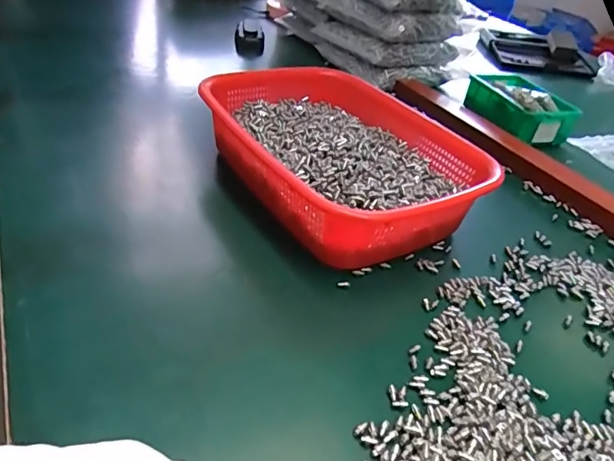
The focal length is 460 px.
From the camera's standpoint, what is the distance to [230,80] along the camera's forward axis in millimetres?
506

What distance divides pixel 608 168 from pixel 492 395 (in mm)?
472

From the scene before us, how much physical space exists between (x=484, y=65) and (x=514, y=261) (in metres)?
0.505

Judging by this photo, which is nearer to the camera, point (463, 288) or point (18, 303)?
point (18, 303)

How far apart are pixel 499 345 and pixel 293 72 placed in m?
0.379

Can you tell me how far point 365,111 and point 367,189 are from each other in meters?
0.219

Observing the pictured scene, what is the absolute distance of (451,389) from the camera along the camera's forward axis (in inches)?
12.05

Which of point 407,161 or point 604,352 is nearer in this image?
point 604,352

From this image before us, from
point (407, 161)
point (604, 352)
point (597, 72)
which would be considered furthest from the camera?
point (597, 72)

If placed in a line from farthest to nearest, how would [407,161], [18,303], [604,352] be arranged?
[407,161]
[604,352]
[18,303]

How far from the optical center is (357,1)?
0.743 meters

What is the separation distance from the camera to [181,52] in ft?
4.394

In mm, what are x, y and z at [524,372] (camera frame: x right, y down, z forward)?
(153, 99, 328)

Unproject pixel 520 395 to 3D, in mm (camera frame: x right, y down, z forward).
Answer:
(141, 109, 308)

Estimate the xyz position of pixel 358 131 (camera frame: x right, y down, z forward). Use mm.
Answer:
(55, -105, 490)

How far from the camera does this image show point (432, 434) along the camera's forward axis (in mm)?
277

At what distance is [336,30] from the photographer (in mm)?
801

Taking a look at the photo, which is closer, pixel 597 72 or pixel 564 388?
pixel 564 388

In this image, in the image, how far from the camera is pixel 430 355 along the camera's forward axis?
0.327m

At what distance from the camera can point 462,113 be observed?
71.2cm

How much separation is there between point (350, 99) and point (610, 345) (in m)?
0.381

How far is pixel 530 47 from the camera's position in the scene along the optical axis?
1.045 meters

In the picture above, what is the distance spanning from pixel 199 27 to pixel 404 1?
0.707m
